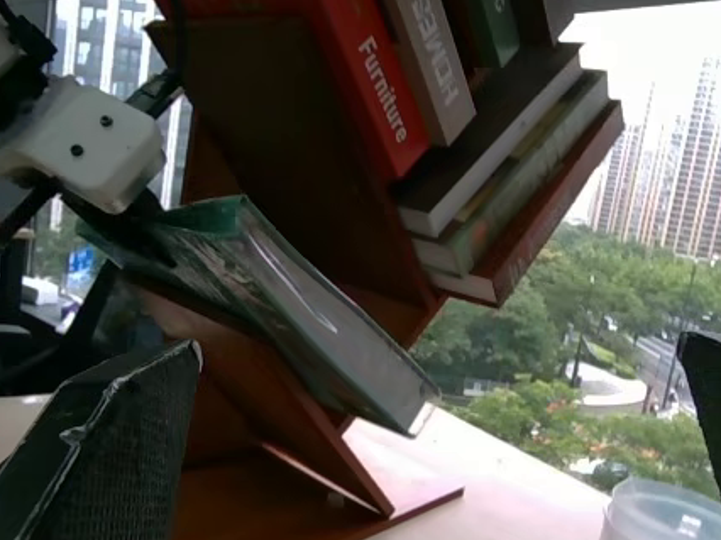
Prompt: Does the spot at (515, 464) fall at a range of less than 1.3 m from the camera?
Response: Yes.

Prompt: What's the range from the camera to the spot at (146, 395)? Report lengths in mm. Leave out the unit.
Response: 83

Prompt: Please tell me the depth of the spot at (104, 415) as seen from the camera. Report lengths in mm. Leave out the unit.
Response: 71

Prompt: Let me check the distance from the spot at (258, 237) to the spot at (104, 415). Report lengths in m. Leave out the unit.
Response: 0.242

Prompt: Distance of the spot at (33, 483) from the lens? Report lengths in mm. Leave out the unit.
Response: 63

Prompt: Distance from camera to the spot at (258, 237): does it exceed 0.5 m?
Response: No.

